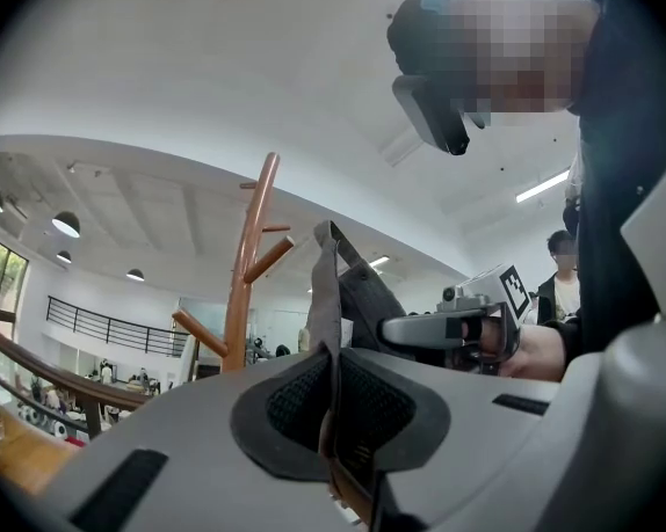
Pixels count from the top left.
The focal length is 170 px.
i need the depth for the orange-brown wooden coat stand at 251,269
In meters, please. Close to 0.246 m.
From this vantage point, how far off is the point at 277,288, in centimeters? Around 646.0 cm.
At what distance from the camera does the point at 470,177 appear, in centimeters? It's roughly 212.5 cm from the lens.
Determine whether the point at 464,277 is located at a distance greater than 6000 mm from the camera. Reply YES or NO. NO
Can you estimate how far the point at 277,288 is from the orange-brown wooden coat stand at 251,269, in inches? Roughly 258.7 in.
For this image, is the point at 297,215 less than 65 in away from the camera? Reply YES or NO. YES
